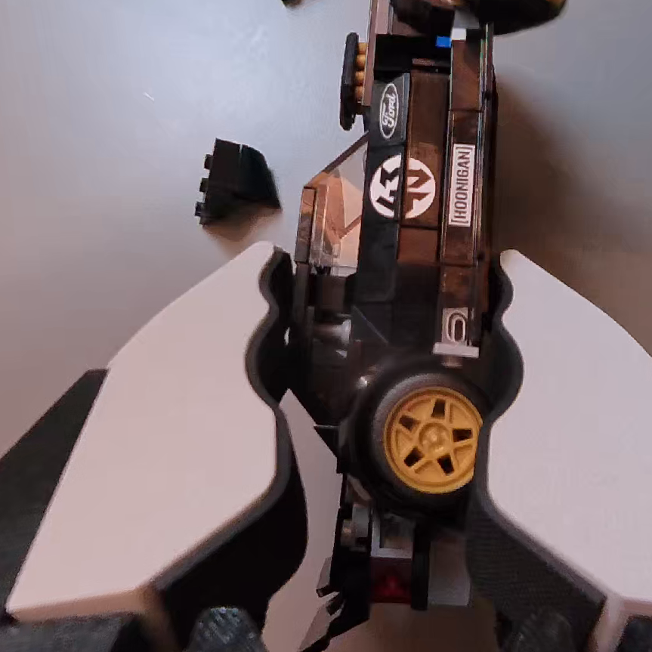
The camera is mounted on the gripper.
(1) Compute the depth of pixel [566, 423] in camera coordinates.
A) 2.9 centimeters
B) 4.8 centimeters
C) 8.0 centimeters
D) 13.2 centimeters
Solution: C) 8.0 centimeters
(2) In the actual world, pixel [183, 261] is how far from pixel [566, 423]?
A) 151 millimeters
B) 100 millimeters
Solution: A) 151 millimeters
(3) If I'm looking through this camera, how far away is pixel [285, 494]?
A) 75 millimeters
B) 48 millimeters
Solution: A) 75 millimeters
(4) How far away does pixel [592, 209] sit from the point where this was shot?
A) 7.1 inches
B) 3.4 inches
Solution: A) 7.1 inches
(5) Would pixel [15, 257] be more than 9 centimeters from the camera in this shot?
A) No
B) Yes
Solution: B) Yes
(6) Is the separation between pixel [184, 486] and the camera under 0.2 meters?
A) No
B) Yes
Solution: B) Yes
